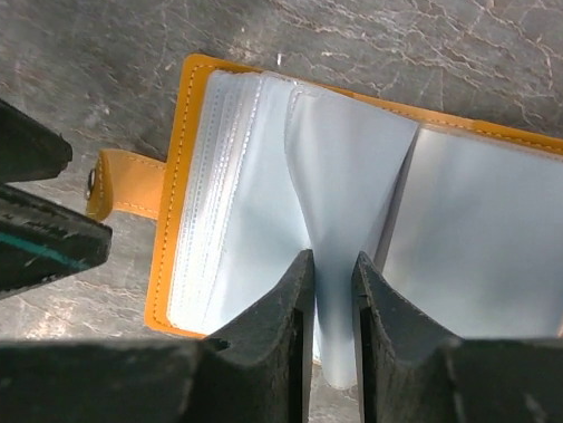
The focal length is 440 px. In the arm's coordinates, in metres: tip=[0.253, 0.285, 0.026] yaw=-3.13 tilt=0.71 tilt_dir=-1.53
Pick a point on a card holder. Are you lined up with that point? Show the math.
Card holder: pixel (479, 205)
Where the gripper would land if lowered straight down: (331, 261)
Gap right in the image ≈ 0.049 m
Gap up in the image ≈ 0.019 m
Image right, in the arm's axes = (cos(yaw), sin(yaw)) = (cos(-3.13), sin(-3.13)) = (-1.000, -0.012)
Image up, in the arm's axes = (-sin(yaw), cos(yaw)) = (0.012, -1.000)
Move = gap right · image right + gap up · image up = 0.049 · (-1.000, -0.012) + 0.019 · (0.012, -1.000) = (-0.049, -0.020) m
Goal = tip + move = (0.253, 0.285) + (-0.049, -0.020) = (0.204, 0.265) m
Distance to move = √((-0.049)² + (-0.020)²) = 0.053 m
Lined up (within 0.02 m)? 0.053 ≥ 0.02, so no
